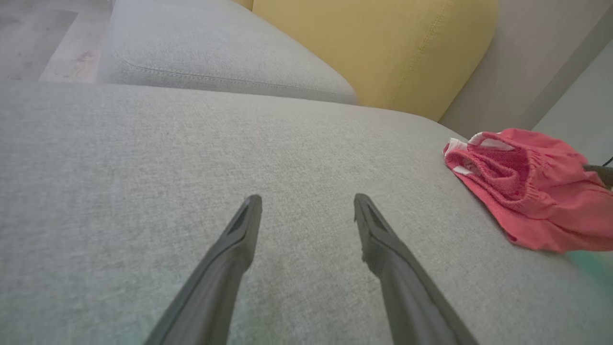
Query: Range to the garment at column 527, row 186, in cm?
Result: It's roughly 20.8cm from the lens.
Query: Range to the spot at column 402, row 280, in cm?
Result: It's roughly 6.7cm from the lens.
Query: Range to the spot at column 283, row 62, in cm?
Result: It's roughly 51.6cm from the lens.
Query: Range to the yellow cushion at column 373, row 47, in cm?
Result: It's roughly 64.0cm from the lens.
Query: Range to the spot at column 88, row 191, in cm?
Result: It's roughly 11.1cm from the lens.
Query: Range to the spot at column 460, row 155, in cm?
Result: It's roughly 26.9cm from the lens.
